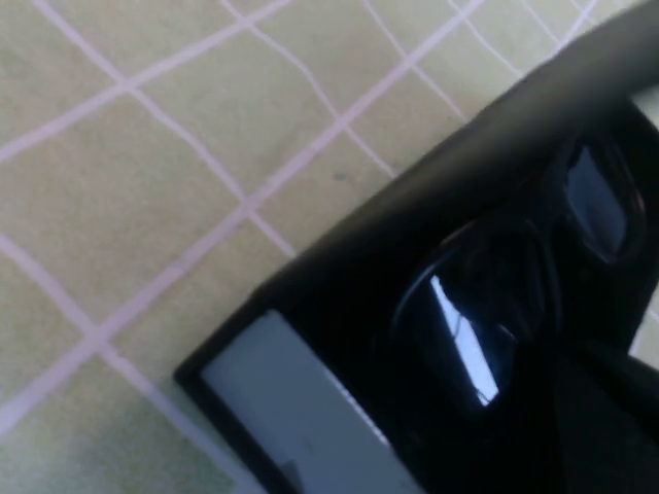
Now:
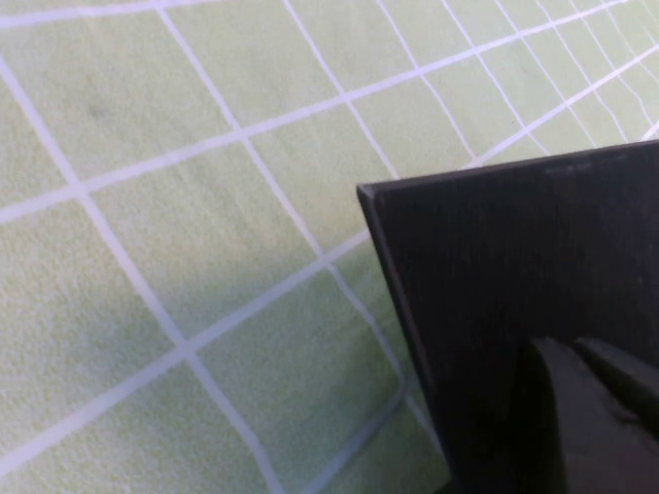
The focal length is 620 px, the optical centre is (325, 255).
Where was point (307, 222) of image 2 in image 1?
[97, 49]
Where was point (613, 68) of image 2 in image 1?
out of view
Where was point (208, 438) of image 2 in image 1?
out of view
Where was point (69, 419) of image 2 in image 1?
out of view
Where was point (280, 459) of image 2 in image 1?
[80, 286]
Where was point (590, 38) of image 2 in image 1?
out of view
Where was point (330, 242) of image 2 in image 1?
[130, 67]
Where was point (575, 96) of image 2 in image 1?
out of view
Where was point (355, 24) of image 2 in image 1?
out of view
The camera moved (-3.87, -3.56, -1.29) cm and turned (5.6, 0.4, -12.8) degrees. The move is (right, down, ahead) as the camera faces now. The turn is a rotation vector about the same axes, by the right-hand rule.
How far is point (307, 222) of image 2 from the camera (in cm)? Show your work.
Same point in image 1: (97, 49)
Lens distortion: small
Without the rotation = (97, 49) rotated by (-5.6, -0.4, 12.8) degrees = (142, 69)
Disparity in x = 142 − 307 = -165 px
Pixels from centre = 142 − 325 = -183 px
Depth = (focal length × move right − pixels from centre × move ahead) / disparity = (620 × (-3.87) − (-183) × (-1.29)) / (-165) = (-2399.4 − 236.07) / (-165) = -2635.47 / (-165) = 16.0 cm
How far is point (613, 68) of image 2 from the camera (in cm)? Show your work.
Same point in image 1: out of view, so can't triangulate
Depth ≈ 36.5 cm
